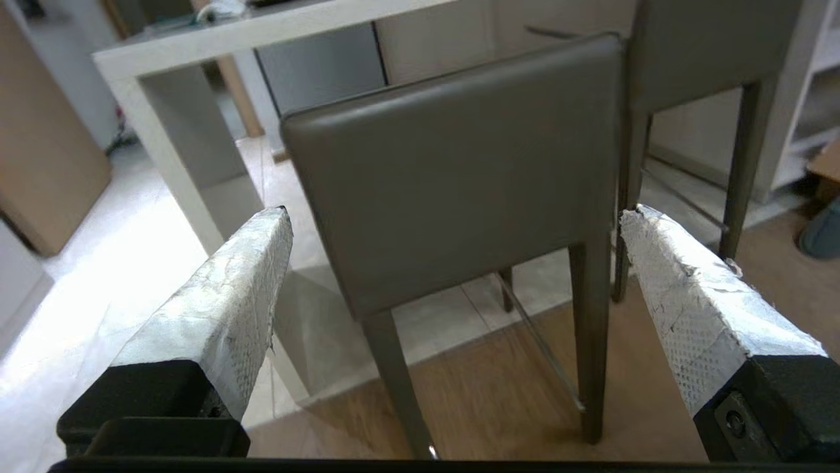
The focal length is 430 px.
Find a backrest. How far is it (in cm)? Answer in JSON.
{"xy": [456, 165], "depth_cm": 45.7}
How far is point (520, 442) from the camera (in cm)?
90.7
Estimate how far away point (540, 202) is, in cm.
51.8
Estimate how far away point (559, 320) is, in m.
1.153
